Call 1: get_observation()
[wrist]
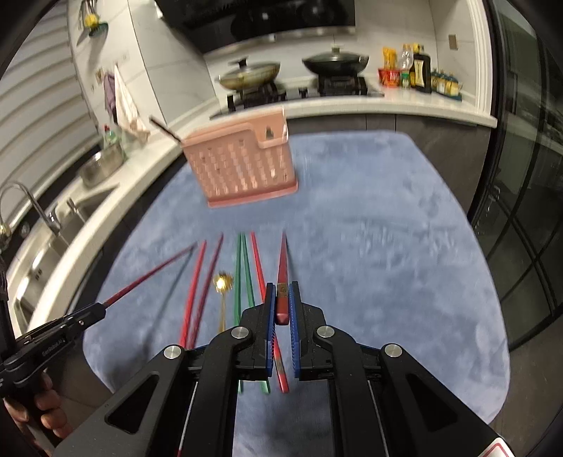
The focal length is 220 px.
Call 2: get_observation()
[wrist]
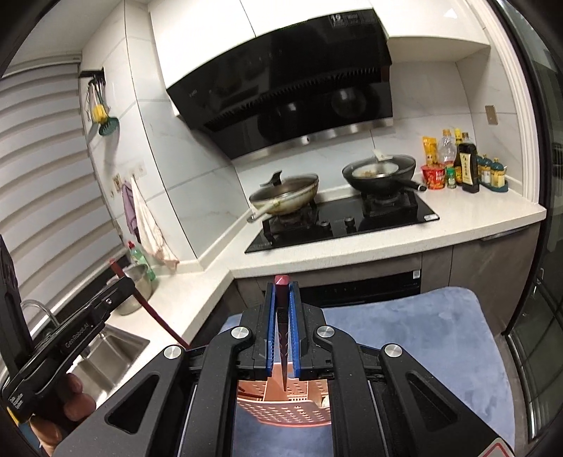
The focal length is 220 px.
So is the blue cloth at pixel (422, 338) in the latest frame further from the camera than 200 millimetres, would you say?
yep
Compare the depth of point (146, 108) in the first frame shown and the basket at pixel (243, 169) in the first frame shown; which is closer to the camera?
the basket at pixel (243, 169) in the first frame shown
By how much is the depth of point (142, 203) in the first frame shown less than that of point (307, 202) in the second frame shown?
344 millimetres
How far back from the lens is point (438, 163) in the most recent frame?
858 millimetres
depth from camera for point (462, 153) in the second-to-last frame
663 millimetres
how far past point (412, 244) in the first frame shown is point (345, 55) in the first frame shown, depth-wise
426 millimetres
